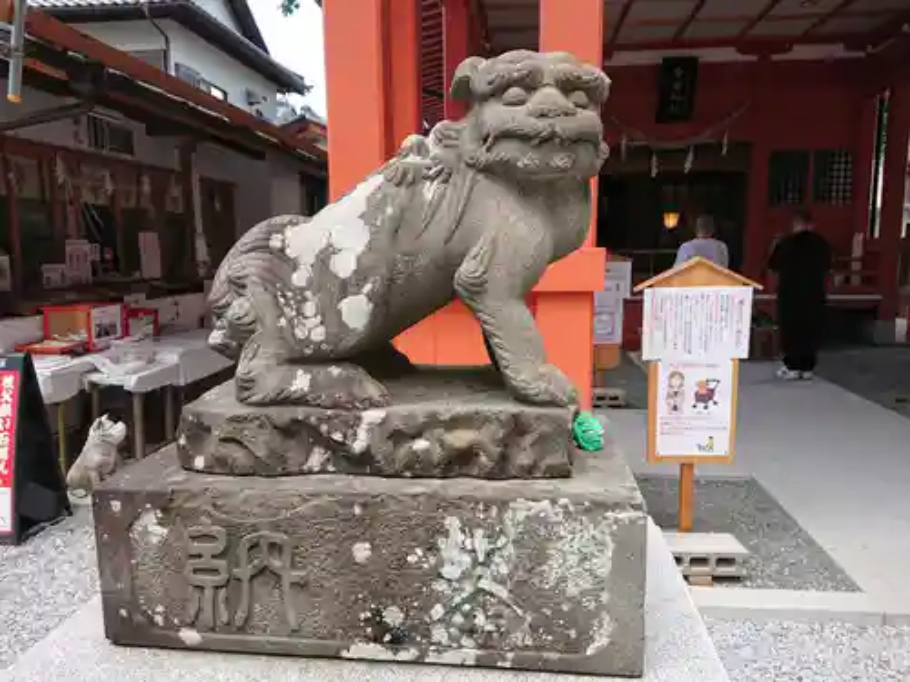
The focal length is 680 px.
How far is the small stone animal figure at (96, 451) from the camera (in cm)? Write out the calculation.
Edges: (116, 420), (78, 498)
Actual size ~ 43.1 cm
Size in the image = sqrt((116 - 78)**2 + (498 - 420)**2) = 87 px
Distance from the camera = focal length * actual size / size in the image = 680 * 43.1 / 87 = 336.9 cm
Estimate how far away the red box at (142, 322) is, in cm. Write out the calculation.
Edges: (125, 321), (158, 321)
Actual size ~ 22.6 cm
Size in the image = 158 - 125 = 33 px
Distance from the camera = focal length * actual size / size in the image = 680 * 22.6 / 33 = 465.7 cm
